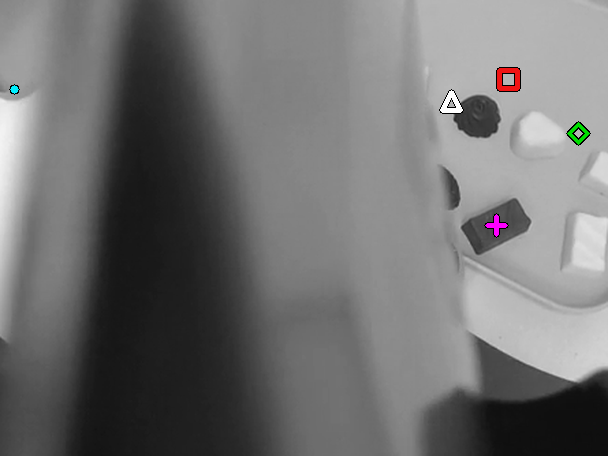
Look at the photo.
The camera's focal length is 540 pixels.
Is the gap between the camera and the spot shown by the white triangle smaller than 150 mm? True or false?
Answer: False
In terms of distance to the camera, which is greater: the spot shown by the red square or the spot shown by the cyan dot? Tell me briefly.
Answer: Farther: the spot shown by the cyan dot
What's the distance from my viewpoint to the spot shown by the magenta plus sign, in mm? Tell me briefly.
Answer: 317 mm from the camera.
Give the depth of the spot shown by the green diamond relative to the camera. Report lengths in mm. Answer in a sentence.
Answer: It's 340 mm away.
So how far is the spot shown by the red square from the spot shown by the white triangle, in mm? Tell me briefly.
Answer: Looks like 42 mm.
